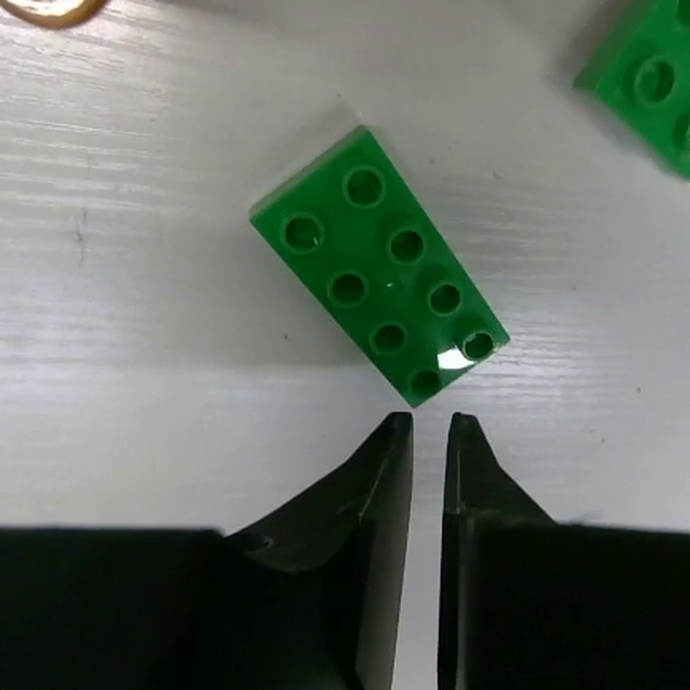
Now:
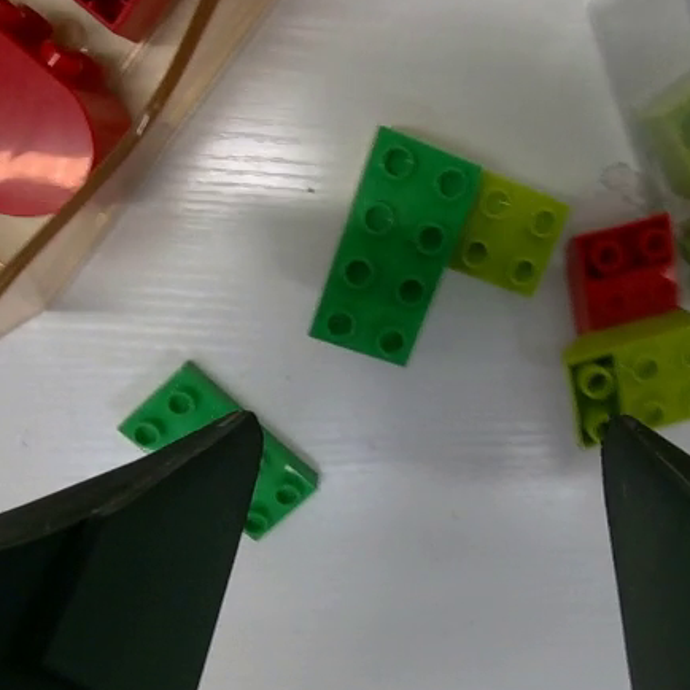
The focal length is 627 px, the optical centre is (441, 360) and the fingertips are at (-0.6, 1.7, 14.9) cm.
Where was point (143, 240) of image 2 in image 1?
out of view
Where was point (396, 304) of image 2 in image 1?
out of view
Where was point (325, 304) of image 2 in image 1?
[639, 43]
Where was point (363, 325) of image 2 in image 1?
[684, 92]
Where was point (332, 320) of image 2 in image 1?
[650, 69]
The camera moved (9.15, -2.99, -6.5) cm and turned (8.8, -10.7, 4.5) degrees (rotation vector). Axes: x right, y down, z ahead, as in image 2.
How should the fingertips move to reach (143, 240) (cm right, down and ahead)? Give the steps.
Same point in image 1: out of view, so can't triangulate
Depth ~ 19.7 cm
Right of the camera = (x - centre x) * depth / focal length = (143 - 441) * 19.7 / 627 = -9.4 cm
Down from the camera = (y - centre y) * depth / focal length = (240 - 360) * 19.7 / 627 = -3.8 cm
From the fingertips = (right, down, depth) - fingertips = (-9.4, -3.8, 19.7) - (-0.6, 1.7, 14.9) = (-8.8, -5.5, 4.8) cm
Between the fingers? no
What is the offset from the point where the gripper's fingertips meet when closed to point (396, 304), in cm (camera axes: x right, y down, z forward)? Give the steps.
Same point in image 1: out of view, so can't triangulate
Depth ~ 18.4 cm
Right of the camera = (x - centre x) * depth / focal length = (396 - 441) * 18.4 / 627 = -1.3 cm
Down from the camera = (y - centre y) * depth / focal length = (304 - 360) * 18.4 / 627 = -1.6 cm
From the fingertips = (right, down, depth) - fingertips = (-1.3, -1.6, 18.4) - (-0.6, 1.7, 14.9) = (-0.7, -3.3, 3.5) cm
Between the fingers? no
